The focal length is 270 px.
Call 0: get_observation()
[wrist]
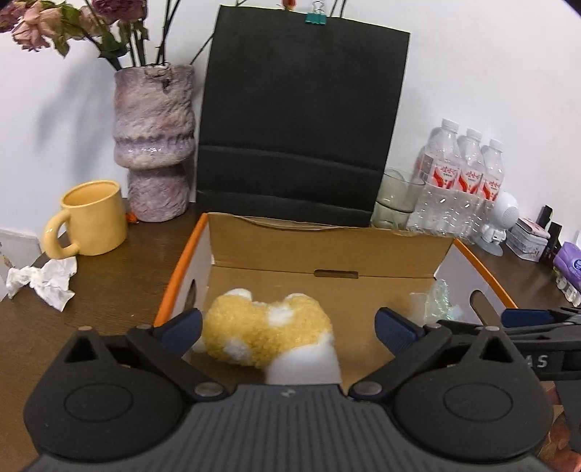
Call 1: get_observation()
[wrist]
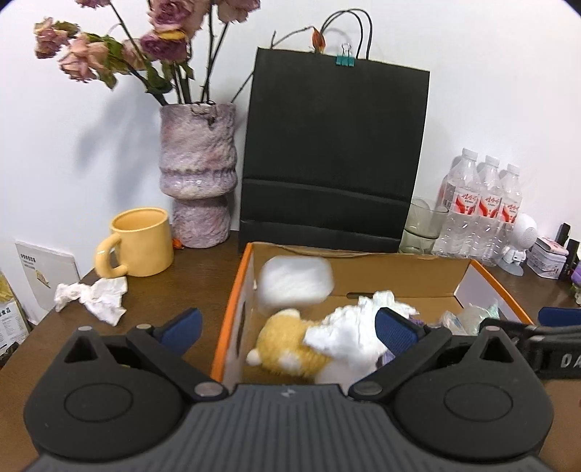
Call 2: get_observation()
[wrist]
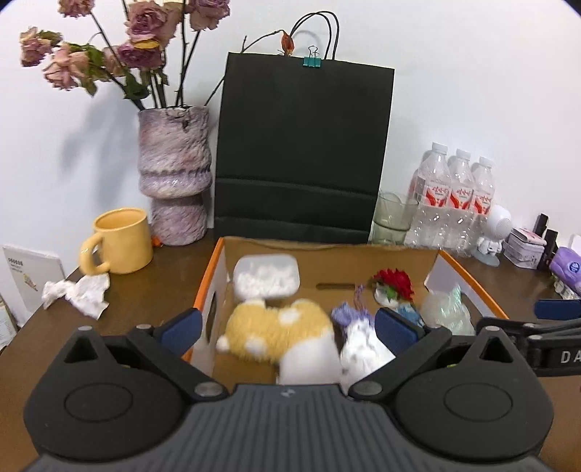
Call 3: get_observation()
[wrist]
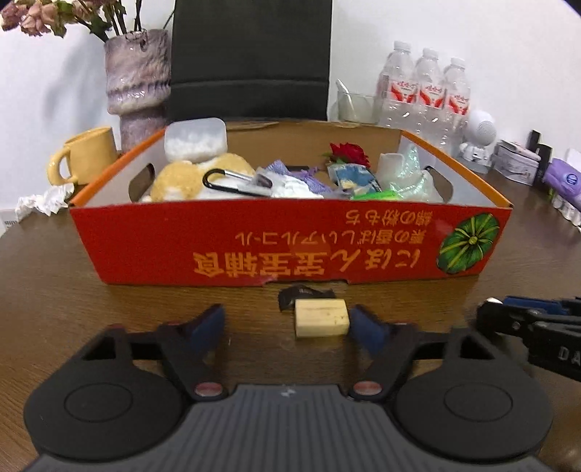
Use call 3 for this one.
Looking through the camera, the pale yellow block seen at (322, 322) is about 15.2 cm away.
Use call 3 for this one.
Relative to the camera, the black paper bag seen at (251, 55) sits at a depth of 33.6 cm.
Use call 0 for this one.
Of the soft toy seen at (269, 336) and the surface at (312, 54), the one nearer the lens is the soft toy seen at (269, 336).
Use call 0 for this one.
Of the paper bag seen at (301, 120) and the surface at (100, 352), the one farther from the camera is the paper bag seen at (301, 120).
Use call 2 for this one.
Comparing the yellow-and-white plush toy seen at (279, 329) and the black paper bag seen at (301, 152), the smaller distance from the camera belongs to the yellow-and-white plush toy.
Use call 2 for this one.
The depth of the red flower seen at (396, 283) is 33.5 cm.
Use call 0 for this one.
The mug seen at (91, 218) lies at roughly 27.7 cm from the camera.
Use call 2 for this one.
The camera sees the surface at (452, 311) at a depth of 26.5 cm.
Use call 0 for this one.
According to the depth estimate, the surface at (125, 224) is 34.5 cm from the camera.
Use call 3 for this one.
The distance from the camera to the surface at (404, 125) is 45.1 cm.
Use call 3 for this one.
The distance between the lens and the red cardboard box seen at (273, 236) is 15.8 cm.
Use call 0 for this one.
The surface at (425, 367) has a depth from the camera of 7.0 cm.
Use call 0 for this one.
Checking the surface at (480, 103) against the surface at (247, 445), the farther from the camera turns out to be the surface at (480, 103).
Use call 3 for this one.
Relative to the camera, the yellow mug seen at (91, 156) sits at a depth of 33.2 cm.
